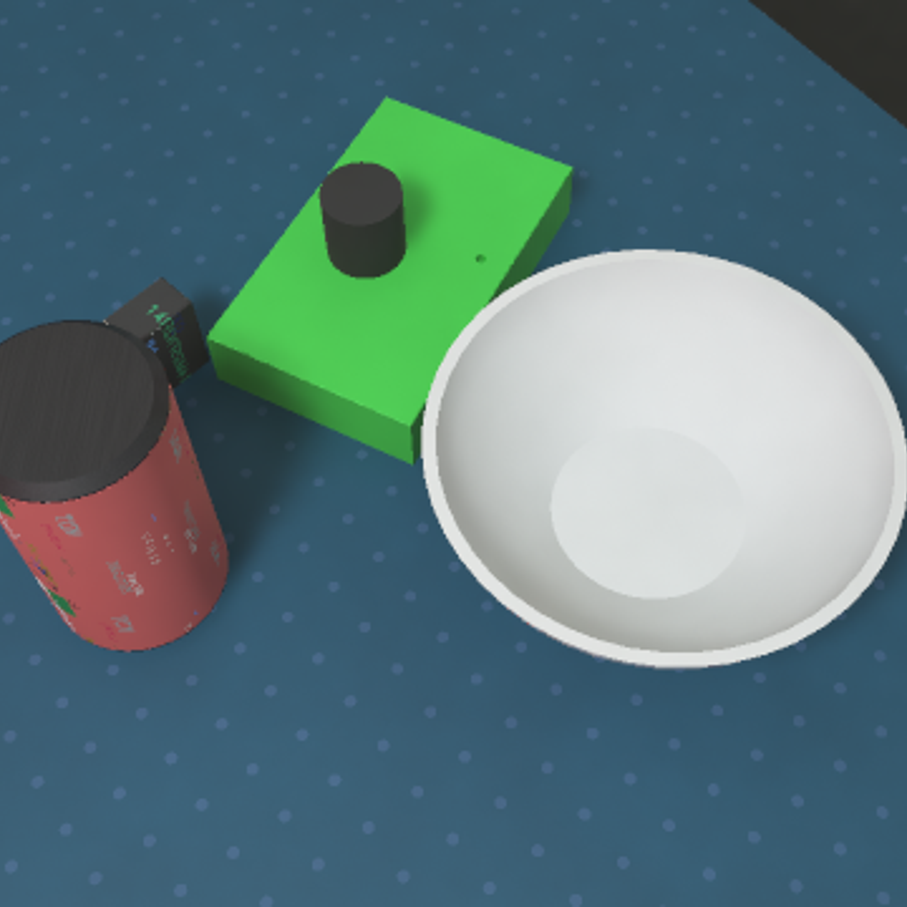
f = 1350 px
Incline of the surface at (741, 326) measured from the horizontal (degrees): 55
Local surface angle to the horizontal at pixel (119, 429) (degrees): 0
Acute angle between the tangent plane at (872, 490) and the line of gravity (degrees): 28
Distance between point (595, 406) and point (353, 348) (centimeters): 9.8
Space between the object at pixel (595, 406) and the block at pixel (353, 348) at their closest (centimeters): 2.0
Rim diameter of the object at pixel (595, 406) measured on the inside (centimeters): 16.1
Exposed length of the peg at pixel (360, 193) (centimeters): 3.3
